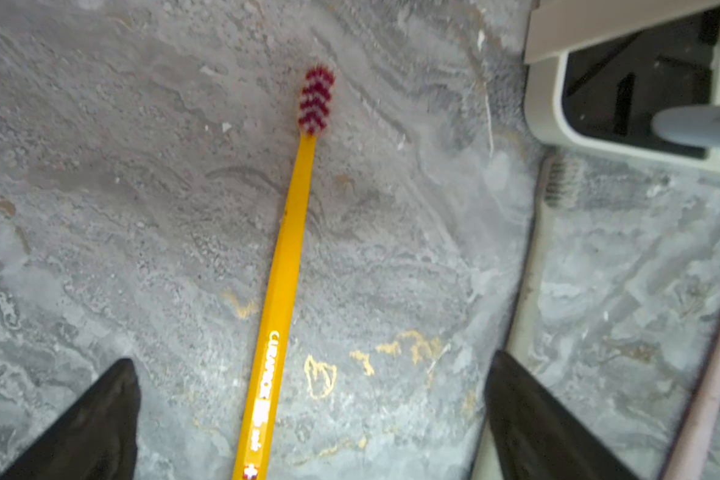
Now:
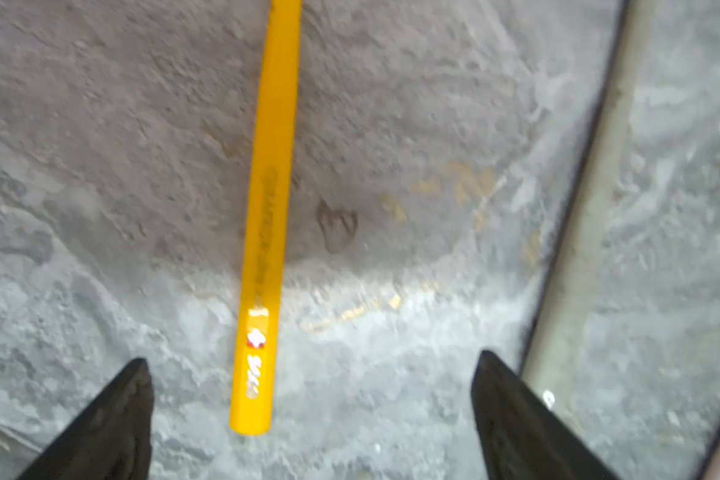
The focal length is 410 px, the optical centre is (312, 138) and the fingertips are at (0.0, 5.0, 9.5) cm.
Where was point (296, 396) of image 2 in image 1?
out of view
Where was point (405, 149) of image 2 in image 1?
[376, 318]
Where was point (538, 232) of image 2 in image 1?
[474, 390]
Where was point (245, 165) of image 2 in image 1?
[254, 324]
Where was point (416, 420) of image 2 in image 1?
out of view
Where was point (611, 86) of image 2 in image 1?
[524, 283]
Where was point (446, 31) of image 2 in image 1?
[408, 234]
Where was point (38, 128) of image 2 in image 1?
[97, 285]
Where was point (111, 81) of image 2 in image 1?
[158, 253]
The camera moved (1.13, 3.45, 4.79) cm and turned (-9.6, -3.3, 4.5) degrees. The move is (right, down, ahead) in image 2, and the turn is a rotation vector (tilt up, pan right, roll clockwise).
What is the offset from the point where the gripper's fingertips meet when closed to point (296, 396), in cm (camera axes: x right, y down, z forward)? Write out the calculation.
In image 1: out of view, so can't triangulate
Estimated depth ≈ 13.8 cm
Right of the camera ≈ -0.5 cm
Down from the camera ≈ 8.1 cm
From the fingertips = (right, down, depth) − fingertips = (-0.5, 8.1, 13.8) − (0.0, 5.0, 9.5) = (-0.5, 3.1, 4.3) cm
Would closing now pinch that exact spot? no
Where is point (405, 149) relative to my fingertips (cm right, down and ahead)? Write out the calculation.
In image 1: (376, 318)
Lens distortion: small, but non-square pixels can throw off triangulation
Estimated depth ≈ 12.7 cm
Right of the camera = (x − centre x) × depth / focal length = (405 − 312) × 12.7 / 410 = 2.9 cm
Down from the camera = (y − centre y) × depth / focal length = (149 − 138) × 12.7 / 410 = 0.3 cm
From the fingertips = (right, down, depth) − fingertips = (2.9, 0.3, 12.7) − (0.0, 5.0, 9.5) = (2.9, -4.7, 3.2) cm
Would closing now pinch that exact spot? no
